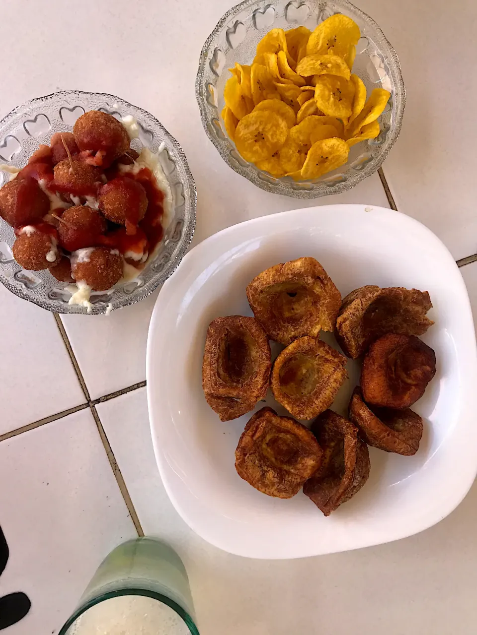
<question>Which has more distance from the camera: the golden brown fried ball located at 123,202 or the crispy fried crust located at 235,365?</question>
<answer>the crispy fried crust</answer>
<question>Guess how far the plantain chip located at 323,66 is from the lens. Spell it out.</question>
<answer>forty-five centimetres</answer>
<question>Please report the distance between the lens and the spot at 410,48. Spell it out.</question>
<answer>fifty-two centimetres</answer>
